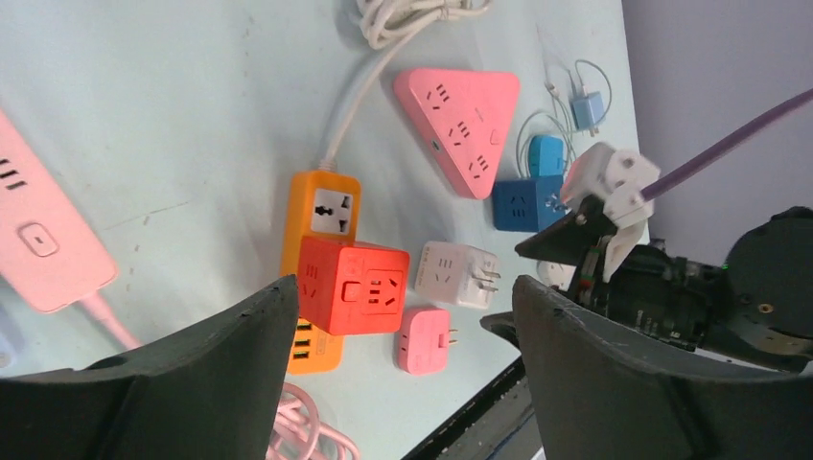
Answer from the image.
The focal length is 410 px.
Which direction should the pink power strip near x=58, y=265 be nudged, left or right, to bring it sideways toward the red cube adapter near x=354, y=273 in the picture? right
Which side of the red cube adapter, right or left from the camera's view, can a gripper come in from sideways with no risk of bumping the pink power strip near x=58, y=265? right
If they were exactly equal in size, which would fill less of the frame: the pink triangular socket block near x=458, y=103 or the red cube adapter? the pink triangular socket block
Would a robot that believes the pink triangular socket block near x=458, y=103 is further right than the orange power strip near x=326, y=192 in this view be mistaken? no
If I put my fingers on the left side of the pink triangular socket block near x=458, y=103, from the camera's view, are they between the pink triangular socket block near x=458, y=103 and the orange power strip near x=326, y=192? yes
